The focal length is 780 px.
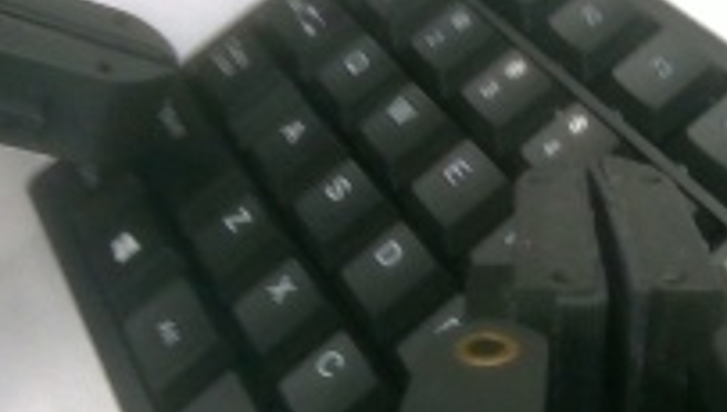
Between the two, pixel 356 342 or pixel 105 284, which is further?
pixel 105 284

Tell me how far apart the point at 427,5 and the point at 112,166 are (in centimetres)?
7.6

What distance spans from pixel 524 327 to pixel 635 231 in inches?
0.77

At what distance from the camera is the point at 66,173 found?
0.613ft

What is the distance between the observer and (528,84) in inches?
5.62

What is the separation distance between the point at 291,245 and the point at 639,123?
68 millimetres

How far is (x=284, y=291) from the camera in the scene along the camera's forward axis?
5.72 inches

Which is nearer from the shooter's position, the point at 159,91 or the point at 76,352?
the point at 159,91

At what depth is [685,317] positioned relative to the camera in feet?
0.230

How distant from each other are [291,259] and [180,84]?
60mm

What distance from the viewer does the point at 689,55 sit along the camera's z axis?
0.429 feet

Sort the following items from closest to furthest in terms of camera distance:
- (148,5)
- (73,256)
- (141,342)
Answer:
(141,342) → (73,256) → (148,5)

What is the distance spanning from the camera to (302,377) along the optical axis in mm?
136

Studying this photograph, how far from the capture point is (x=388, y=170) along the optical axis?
0.149 metres

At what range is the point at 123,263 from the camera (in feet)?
0.545

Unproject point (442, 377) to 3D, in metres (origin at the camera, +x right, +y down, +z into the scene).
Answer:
(0.007, 0.014, 0.066)

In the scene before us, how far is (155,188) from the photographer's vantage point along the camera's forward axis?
17.4 centimetres

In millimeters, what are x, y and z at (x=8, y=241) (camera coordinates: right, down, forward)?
(-84, 8, 209)

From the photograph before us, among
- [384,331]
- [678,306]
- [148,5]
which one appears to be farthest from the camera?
[148,5]

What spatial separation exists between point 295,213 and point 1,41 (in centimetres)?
5.6

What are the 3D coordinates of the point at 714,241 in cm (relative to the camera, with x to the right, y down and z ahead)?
(5.7, 0.6, 11.8)

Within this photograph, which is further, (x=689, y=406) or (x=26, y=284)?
(x=26, y=284)
